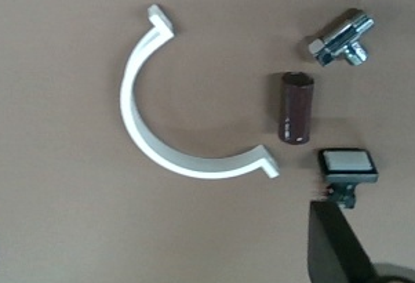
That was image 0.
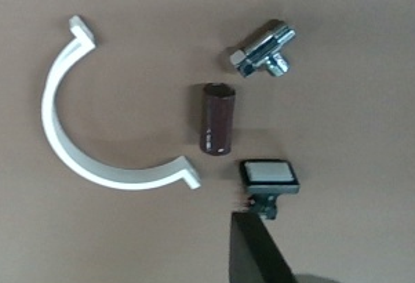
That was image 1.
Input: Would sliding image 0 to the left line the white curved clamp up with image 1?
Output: yes
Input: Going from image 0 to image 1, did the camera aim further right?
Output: yes
